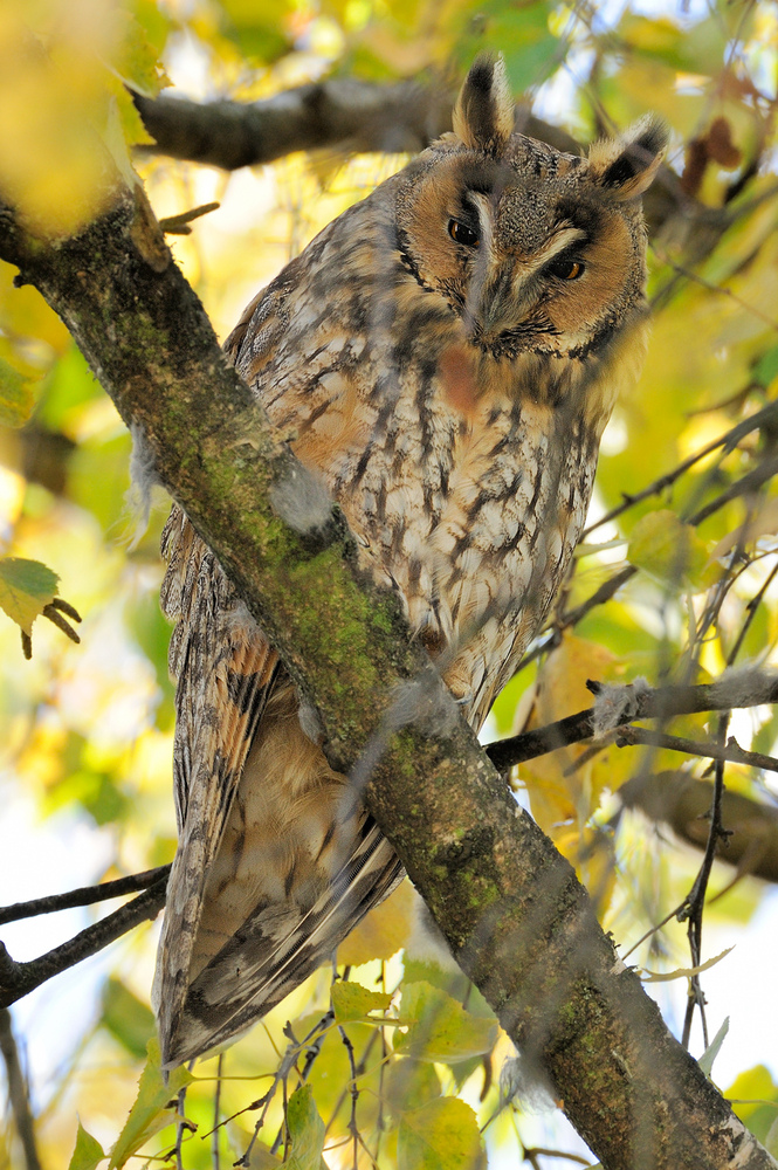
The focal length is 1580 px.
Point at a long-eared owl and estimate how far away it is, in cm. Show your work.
Position in the image: (428, 494)
Opposite edges: (176, 1062), (541, 143)
Size in pixels = sqrt((541 - 176)^2 + (1062 - 143)^2) = 989 px
Actual size ≈ 33.0 cm
Depth = focal length * actual size / size in pixels = 1580 * 33.0 / 989 = 52.7 cm
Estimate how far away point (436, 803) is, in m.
0.443
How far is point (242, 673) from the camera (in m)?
0.497
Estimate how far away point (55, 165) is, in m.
0.367
